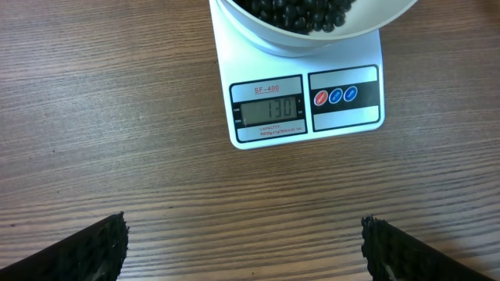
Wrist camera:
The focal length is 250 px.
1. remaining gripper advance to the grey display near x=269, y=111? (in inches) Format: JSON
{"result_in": 6.1}
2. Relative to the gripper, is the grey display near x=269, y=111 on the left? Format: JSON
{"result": false}
